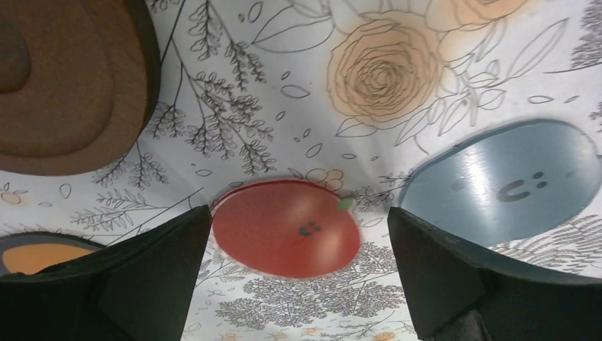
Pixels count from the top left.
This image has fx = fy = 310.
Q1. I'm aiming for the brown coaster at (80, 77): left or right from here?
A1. left

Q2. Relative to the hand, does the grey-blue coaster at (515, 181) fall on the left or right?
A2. right

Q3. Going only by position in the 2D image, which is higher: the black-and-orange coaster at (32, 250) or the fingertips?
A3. the fingertips

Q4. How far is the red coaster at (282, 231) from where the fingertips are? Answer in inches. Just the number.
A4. 0.7

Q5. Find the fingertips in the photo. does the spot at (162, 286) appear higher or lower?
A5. lower

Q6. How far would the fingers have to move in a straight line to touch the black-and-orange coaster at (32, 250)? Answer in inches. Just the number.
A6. 6.2

